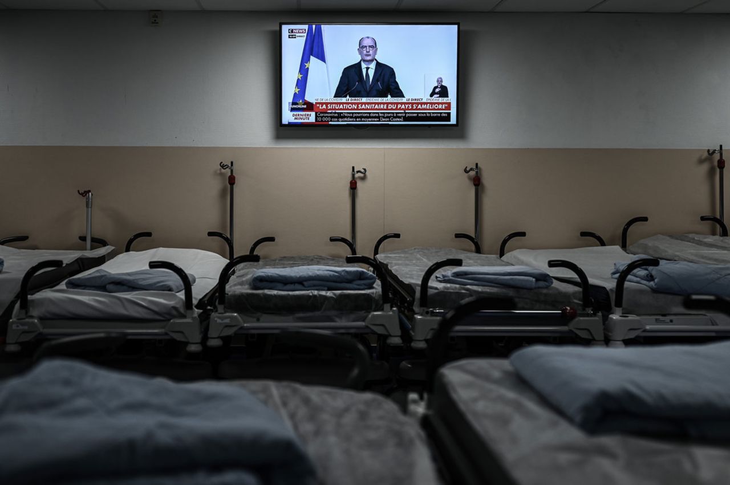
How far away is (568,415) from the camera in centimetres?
115

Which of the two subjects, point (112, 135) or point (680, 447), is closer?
point (680, 447)

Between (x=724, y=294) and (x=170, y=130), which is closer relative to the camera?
(x=724, y=294)

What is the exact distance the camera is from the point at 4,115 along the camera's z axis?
4.77 meters

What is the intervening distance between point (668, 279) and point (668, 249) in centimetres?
131

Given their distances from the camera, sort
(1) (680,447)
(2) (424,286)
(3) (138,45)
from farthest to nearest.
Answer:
1. (3) (138,45)
2. (2) (424,286)
3. (1) (680,447)

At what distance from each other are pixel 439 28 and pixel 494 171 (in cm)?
124

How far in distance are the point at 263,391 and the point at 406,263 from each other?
2.80 meters

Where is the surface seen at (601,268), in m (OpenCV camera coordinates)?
(1.60, 0.17, 4.00)

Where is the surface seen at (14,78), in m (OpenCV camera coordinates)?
(-2.81, -1.31, 4.74)

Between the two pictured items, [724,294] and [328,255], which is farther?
[328,255]

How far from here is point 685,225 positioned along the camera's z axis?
508 cm

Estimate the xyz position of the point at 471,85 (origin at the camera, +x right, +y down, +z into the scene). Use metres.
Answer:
(0.89, -1.31, 4.91)

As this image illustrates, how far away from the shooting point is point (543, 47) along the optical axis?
16.1 ft

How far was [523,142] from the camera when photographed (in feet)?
16.3

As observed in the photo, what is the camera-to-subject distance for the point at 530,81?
16.2 feet

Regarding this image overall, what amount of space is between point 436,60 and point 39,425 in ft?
14.5

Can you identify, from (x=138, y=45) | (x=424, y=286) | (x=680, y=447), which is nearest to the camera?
(x=680, y=447)

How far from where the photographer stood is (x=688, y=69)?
197 inches

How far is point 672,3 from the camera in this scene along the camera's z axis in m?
4.69

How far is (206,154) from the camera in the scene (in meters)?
4.85

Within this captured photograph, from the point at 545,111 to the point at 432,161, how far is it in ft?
3.43

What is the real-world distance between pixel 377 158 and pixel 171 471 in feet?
13.8
